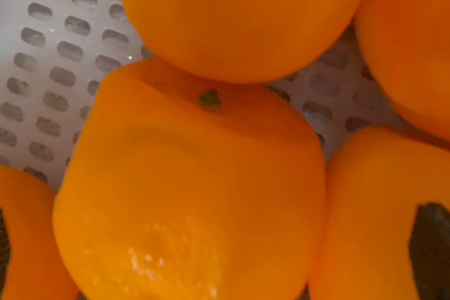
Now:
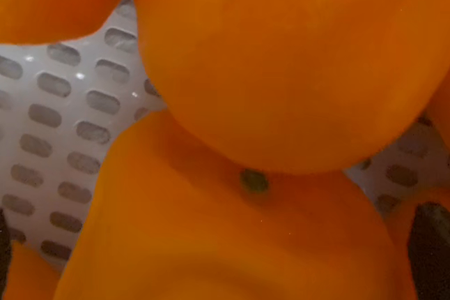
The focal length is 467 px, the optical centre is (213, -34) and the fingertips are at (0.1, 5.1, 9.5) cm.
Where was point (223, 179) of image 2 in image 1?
[185, 95]
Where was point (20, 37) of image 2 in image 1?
out of view
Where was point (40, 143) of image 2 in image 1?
[59, 99]
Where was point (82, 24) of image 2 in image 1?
out of view
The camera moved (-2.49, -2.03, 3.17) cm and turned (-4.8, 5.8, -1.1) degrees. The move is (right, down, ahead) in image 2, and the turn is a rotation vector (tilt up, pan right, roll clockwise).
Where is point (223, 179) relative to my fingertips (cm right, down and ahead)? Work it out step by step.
Same point in image 1: (185, 95)
Lens distortion: small
With the camera's turn undone = (185, 95) rotated by (4.8, -5.8, 1.1) degrees = (136, 54)
Disparity in y = 54 − 179 = -125 px
Pixels from centre = 54 − (-34) = 88 px
Depth = (focal length × move down − pixels from centre × move ahead) / disparity = (467 × (-2.03) − 88 × 3.17) / (-125) = (-948.01 − 278.96) / (-125) = -1226.97 / (-125) = 9.8 cm
Right of the camera ≈ 0.2 cm
Down from the camera ≈ 4.2 cm
From the fingertips = (right, down, depth) − fingertips = (0.2, 4.2, 9.8) − (0.1, 5.1, 9.5) = (0.1, -0.9, 0.3) cm
Between the fingers? maybe
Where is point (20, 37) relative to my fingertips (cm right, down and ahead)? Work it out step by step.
Same point in image 1: out of view, so can't triangulate
Estimated depth ≈ 8.8 cm
Right of the camera = (x − centre x) × depth / focal length = (20 − 213) × 8.8 / 467 = -3.6 cm
Down from the camera = (y − centre y) × depth / focal length = (37 − (-34)) × 8.8 / 467 = 1.3 cm
From the fingertips = (right, down, depth) − fingertips = (-3.6, 1.3, 8.8) − (0.1, 5.1, 9.5) = (-3.7, -3.8, -0.7) cm
Between the fingers? no
